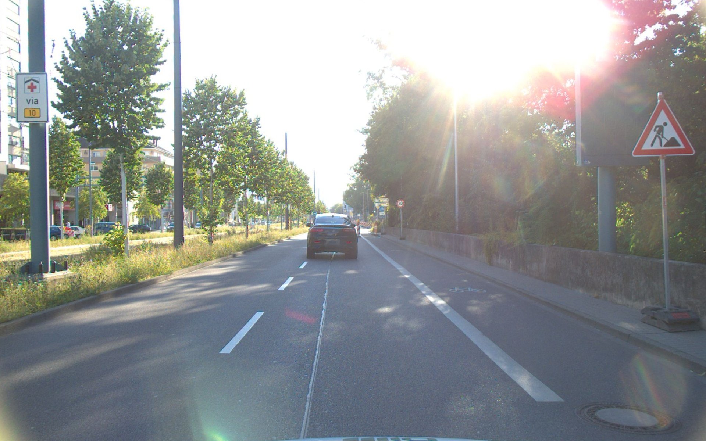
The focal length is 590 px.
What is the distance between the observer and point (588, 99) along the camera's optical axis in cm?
1131

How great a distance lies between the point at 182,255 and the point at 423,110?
15.9 metres

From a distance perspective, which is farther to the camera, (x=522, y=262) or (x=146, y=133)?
(x=146, y=133)

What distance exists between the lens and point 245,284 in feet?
45.1

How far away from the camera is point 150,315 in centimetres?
942

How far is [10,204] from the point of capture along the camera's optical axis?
188 ft

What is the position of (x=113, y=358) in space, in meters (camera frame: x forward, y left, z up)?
(6.53, 2.69, -1.48)

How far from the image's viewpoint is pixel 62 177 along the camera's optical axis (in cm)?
3501

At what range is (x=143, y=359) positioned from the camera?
6547 millimetres

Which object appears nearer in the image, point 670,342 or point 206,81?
point 670,342

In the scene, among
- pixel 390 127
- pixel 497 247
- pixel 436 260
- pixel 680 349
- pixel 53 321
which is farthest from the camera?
pixel 390 127

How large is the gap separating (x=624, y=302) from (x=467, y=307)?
2.56 metres

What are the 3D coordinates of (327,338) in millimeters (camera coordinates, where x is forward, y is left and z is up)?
(7712, 413, -1507)

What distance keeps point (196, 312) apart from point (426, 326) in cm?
380

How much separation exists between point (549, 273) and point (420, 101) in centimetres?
1741

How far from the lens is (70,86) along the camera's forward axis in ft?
53.5

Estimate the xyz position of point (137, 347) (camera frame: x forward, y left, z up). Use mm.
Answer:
(7136, 2655, -1494)

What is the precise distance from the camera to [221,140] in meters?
25.9

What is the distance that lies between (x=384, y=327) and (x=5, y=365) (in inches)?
181

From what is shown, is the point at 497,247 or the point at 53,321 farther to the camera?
the point at 497,247

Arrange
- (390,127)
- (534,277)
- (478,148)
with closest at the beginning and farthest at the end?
(534,277) → (478,148) → (390,127)

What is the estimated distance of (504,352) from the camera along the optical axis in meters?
6.88

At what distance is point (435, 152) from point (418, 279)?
2303 centimetres
